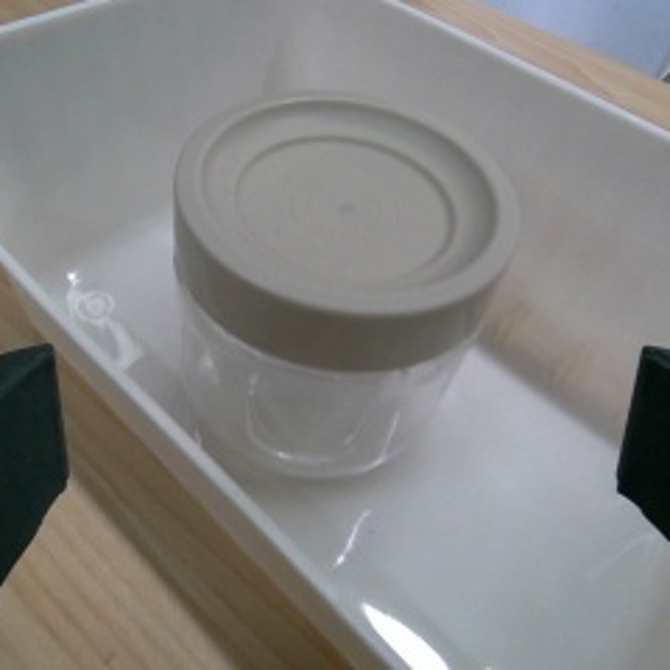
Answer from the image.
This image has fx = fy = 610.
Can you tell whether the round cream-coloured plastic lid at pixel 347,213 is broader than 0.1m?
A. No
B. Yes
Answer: A.
